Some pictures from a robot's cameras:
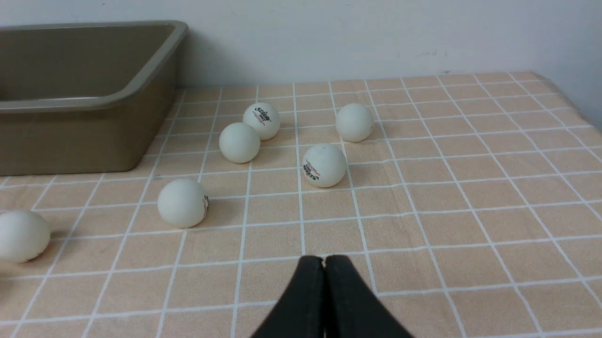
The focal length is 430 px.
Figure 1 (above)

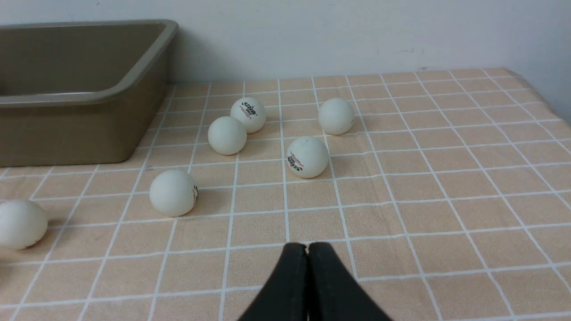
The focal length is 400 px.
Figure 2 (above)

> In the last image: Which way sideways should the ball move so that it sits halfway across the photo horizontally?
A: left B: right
B
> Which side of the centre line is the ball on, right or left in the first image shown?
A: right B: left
B
